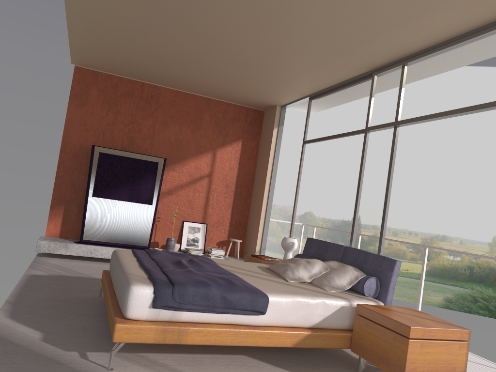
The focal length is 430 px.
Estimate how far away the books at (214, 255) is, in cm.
766.6
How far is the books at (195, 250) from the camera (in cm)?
754.8
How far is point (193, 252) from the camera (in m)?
7.545
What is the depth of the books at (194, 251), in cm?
754.2
